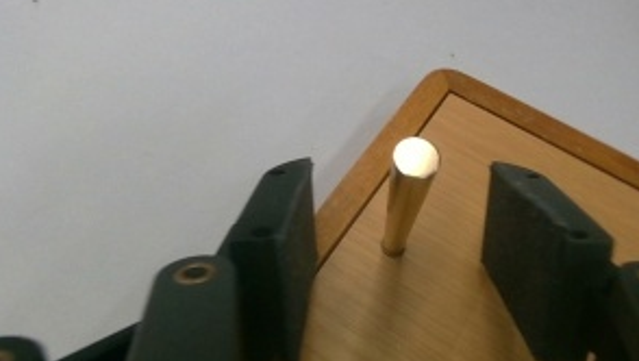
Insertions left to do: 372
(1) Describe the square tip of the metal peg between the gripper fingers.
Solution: The tip is round, not square.
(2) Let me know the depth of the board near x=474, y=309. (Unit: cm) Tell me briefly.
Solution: The camera sees the board near x=474, y=309 at a depth of 9.7 cm.
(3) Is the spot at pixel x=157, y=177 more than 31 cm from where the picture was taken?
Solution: No.
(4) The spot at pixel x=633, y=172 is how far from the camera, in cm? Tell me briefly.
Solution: Seen from the camera, the spot at pixel x=633, y=172 lies at a depth of 12.1 cm.
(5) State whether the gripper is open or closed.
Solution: The gripper is open, with a gap between its fingers.
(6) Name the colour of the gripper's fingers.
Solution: The gripper's fingers are black.
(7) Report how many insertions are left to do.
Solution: There are 372 insertions left to do.
